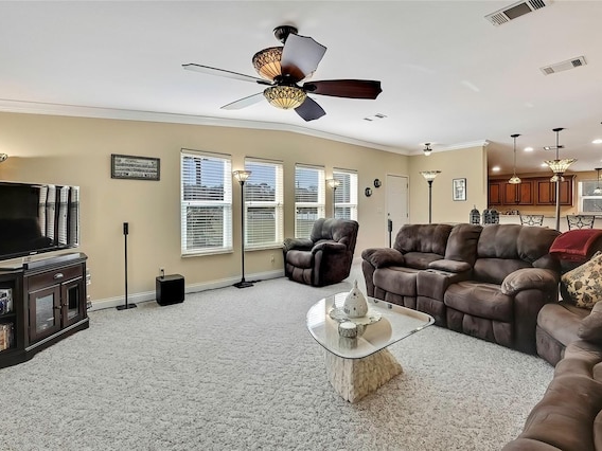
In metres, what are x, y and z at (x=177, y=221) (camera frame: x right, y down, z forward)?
(-1.84, -0.06, 4.91)

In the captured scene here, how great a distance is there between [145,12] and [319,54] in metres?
1.28

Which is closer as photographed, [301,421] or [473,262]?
[301,421]

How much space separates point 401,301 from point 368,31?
2826mm

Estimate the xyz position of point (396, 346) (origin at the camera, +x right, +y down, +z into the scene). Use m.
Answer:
(0.89, 1.12, 2.92)

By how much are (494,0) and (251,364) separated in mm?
3242

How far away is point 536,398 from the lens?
2.07m

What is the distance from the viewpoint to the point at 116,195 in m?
4.47

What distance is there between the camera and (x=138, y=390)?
7.72 ft

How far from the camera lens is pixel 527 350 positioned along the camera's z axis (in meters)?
2.71

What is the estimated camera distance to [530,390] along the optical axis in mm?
2177

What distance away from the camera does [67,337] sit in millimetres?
3349

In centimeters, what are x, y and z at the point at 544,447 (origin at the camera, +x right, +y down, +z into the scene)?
(77, 70, 98)

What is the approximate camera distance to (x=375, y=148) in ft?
24.5

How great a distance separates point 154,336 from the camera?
3.34 meters

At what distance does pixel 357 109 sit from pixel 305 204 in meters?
2.17

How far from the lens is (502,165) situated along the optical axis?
1000 cm

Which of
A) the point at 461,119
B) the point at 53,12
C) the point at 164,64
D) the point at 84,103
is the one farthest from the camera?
the point at 461,119

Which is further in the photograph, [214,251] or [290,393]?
[214,251]

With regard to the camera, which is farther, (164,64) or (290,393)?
(164,64)

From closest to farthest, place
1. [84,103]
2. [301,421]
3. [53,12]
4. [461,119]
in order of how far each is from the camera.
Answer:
[301,421] → [53,12] → [84,103] → [461,119]

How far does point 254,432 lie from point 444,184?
7.18m

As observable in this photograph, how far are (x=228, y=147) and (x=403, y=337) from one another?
13.7ft
